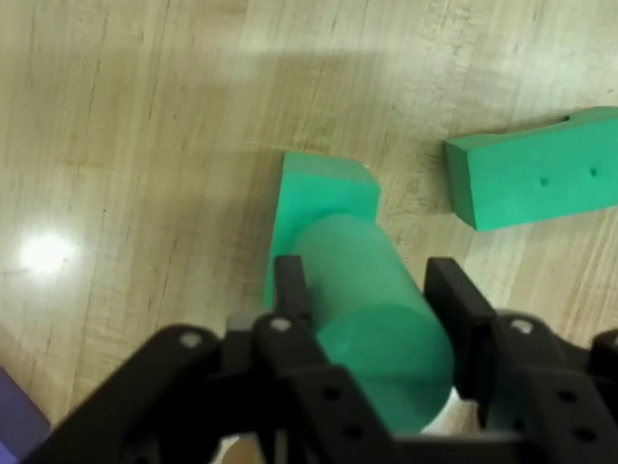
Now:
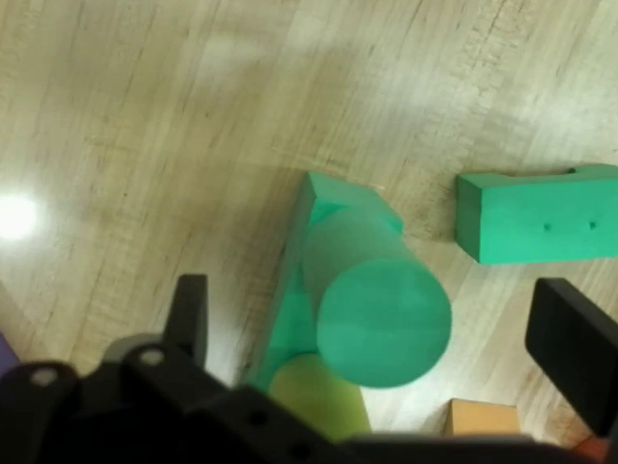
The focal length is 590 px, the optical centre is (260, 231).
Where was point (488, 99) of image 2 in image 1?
[464, 57]
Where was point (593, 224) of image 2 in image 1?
[594, 171]
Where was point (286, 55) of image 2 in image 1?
[246, 44]
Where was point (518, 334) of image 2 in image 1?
[536, 302]
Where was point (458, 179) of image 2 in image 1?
[444, 145]
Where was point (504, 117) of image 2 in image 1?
[485, 73]
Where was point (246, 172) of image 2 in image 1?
[223, 171]
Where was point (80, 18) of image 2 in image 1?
[32, 38]
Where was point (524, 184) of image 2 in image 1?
[511, 139]
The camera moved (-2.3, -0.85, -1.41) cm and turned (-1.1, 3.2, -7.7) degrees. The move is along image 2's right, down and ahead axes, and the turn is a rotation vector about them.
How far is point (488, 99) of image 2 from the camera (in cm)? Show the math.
In image 1: (464, 57)
Lens distortion: small
Corrected for the turn = (464, 57) rotated by (1.1, -3.2, 7.7) degrees = (451, 74)
Shift in x = 451 − 488 = -37 px
Pixels from centre = 451 − 260 = 191 px
Depth = (focal length × move right − pixels from centre × move ahead) ÷ shift = (590 × (-2.3) − 191 × (-1.41)) ÷ (-37) = (-1357 − (-269.31)) ÷ (-37) = -1087.69 ÷ (-37) = 29.4 cm
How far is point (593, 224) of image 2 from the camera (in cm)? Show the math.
In image 1: (594, 171)
Lens distortion: small
Corrected for the turn = (594, 171) rotated by (1.1, -3.2, 7.7) degrees = (558, 203)
Shift in x = 558 − 593 = -35 px
Pixels from centre = 558 − 260 = 298 px
Depth = (focal length × move right − pixels from centre × move ahead) ÷ shift = (590 × (-2.3) − 298 × (-1.41)) ÷ (-35) = (-1357 − (-420.18)) ÷ (-35) = -936.82 ÷ (-35) = 26.8 cm
